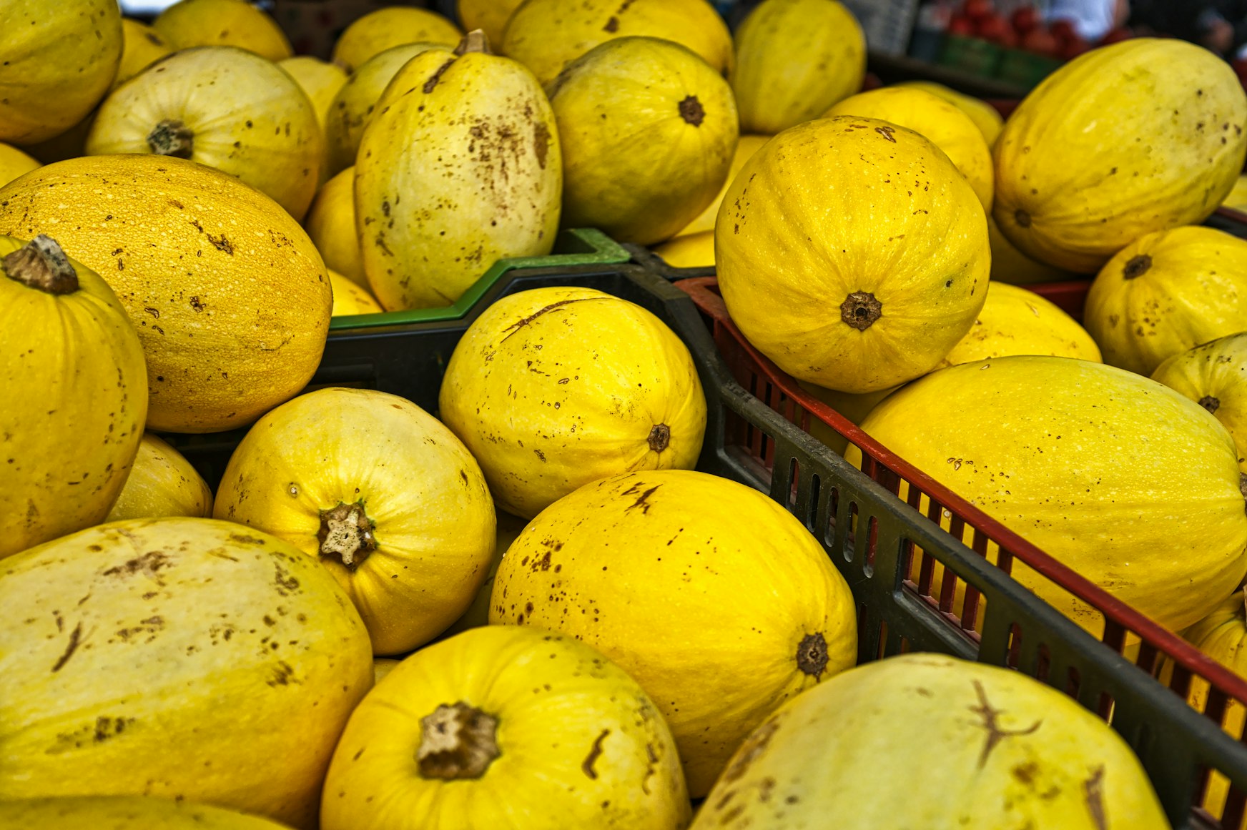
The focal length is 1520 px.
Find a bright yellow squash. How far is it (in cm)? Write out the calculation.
Position in the image: (686, 600)
Edges: (524, 530), (846, 667)
Size in the image = sqrt((846 - 524)^2 + (667 - 530)^2) = 350 px
Actual size: about 17.9 cm
Depth = focal length * actual size / size in the image = 1520 * 17.9 / 350 = 77.7 cm
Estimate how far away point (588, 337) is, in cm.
95.7
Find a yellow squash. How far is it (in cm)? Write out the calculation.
Position in the image: (933, 756)
Edges: (735, 759), (1135, 759)
Size in the image = 1135 - 735 = 400 px
Actual size: about 16.1 cm
Depth = focal length * actual size / size in the image = 1520 * 16.1 / 400 = 61.2 cm
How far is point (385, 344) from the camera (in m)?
1.046
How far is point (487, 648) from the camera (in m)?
0.703
